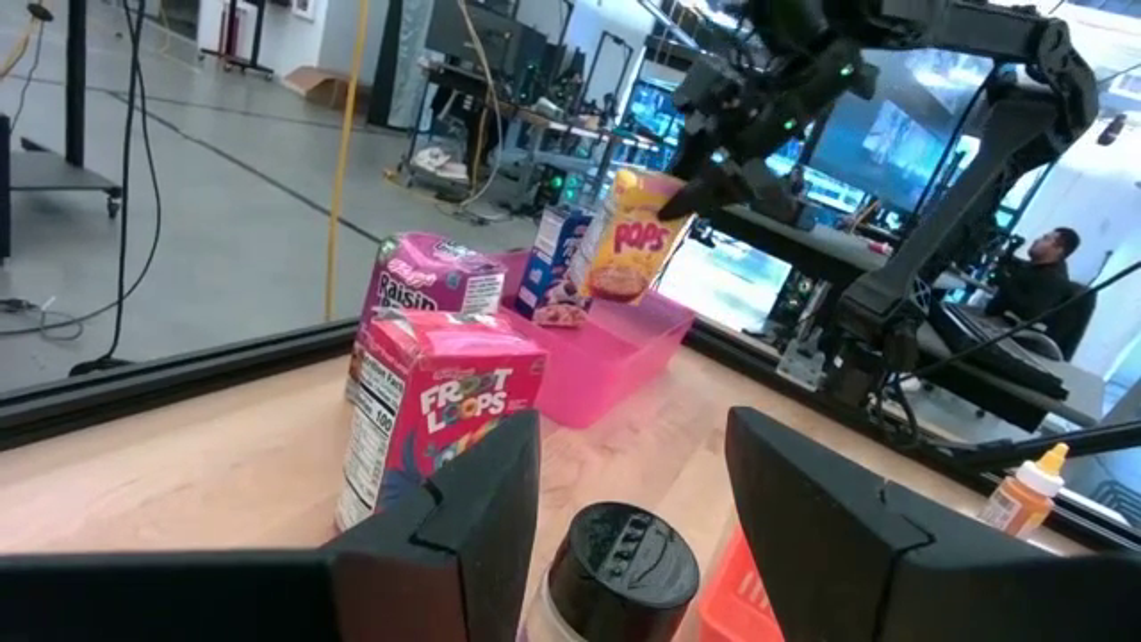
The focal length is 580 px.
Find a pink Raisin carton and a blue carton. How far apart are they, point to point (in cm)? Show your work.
Pink Raisin carton: at (434, 275), depth ≈ 33.6 cm
Blue carton: at (553, 304), depth ≈ 62.5 cm
Difference across the image ≈ 5.9 cm
Depth difference = 62.5 - 33.6 = 28.9 cm
Total distance = √(difference across the image² + depth difference²) = √(5.9² + 28.9²) = 29.5 cm
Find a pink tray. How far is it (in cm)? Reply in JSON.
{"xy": [612, 373], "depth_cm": 43.3}
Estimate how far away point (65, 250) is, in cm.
206.3
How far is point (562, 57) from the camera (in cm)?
437.8
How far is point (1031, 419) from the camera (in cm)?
85.4
